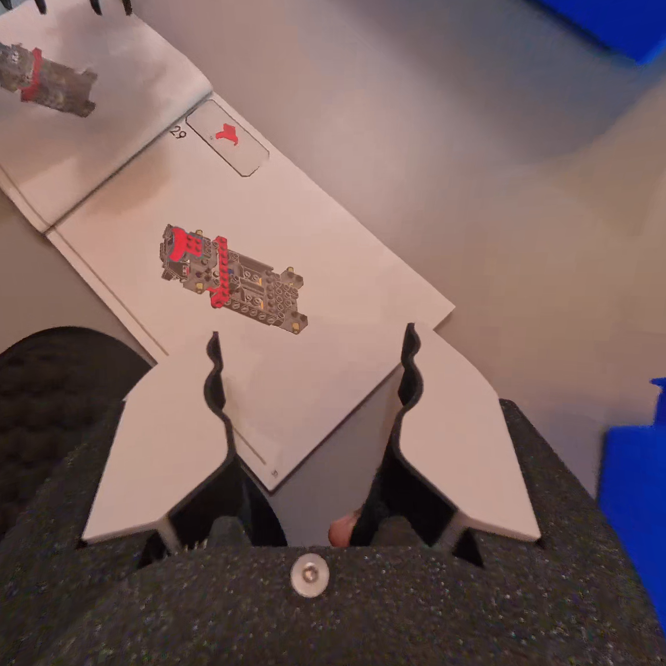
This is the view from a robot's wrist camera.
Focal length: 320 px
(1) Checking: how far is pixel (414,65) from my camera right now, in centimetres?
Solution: approx. 20.0 centimetres
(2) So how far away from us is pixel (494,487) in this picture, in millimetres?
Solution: approx. 66 millimetres
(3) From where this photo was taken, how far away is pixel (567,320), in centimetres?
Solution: approx. 16.8 centimetres
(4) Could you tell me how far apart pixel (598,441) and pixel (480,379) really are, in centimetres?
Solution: approx. 10.7 centimetres
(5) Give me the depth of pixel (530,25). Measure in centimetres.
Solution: approx. 20.5 centimetres
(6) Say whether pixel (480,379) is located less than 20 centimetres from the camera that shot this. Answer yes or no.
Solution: yes
